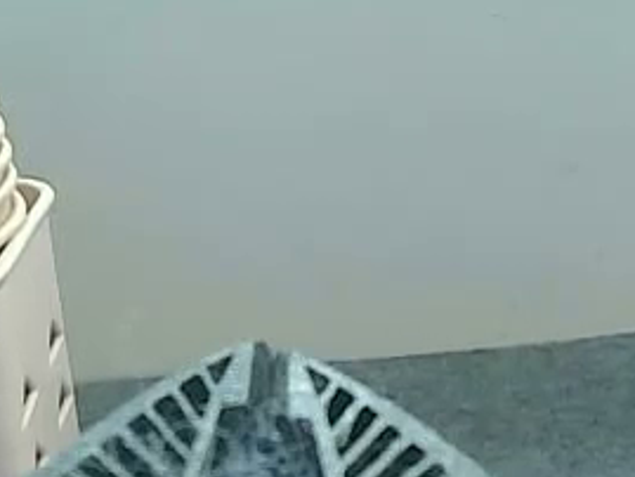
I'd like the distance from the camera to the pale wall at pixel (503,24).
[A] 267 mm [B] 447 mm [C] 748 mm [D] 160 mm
B
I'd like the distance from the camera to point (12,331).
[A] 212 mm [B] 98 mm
A
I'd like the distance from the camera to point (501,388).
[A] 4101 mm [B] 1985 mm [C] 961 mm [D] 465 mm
D
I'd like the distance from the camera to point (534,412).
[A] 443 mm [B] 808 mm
A
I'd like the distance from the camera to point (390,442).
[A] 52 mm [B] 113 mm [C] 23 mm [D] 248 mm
B
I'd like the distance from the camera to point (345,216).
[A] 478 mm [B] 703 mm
A
